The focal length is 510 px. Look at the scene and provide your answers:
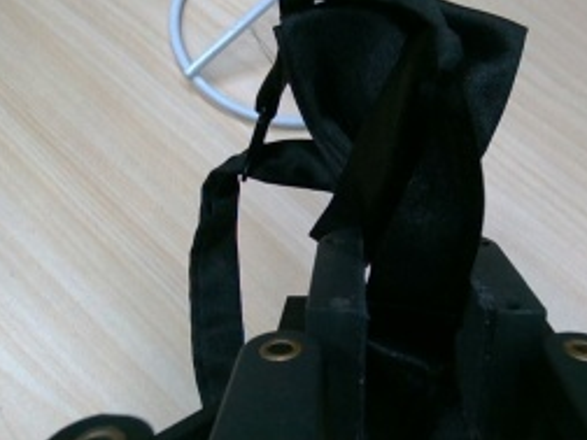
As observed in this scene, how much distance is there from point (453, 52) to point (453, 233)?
3.0cm

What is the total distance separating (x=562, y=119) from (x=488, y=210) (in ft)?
0.24

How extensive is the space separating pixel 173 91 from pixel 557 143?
8.10 inches

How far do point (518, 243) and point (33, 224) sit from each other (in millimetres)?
231

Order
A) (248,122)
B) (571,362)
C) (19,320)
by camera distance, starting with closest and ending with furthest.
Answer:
1. (571,362)
2. (19,320)
3. (248,122)

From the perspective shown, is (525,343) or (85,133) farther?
(85,133)

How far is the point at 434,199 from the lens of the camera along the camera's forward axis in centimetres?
8.5

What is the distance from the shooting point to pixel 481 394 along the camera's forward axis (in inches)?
2.93

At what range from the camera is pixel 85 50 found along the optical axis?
0.943 ft

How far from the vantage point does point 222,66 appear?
0.925 feet

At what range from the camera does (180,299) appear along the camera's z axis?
0.775 feet

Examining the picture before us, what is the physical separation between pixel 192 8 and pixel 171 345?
0.611 ft

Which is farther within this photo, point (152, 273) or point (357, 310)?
point (152, 273)

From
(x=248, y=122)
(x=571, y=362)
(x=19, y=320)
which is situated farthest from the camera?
(x=248, y=122)

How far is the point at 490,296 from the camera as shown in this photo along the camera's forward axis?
76 millimetres

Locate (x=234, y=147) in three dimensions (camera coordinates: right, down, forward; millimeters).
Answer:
(-29, -36, 263)

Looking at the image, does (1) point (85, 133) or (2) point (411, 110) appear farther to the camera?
(1) point (85, 133)

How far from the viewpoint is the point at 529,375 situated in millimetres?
72

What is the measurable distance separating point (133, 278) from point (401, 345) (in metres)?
0.17

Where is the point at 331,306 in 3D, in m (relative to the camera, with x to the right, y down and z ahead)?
(0.006, 0.013, 0.076)

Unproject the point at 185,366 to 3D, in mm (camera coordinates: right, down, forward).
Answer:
(-46, 64, 225)

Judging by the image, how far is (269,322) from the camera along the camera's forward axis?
0.759 feet

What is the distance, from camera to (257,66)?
0.28m
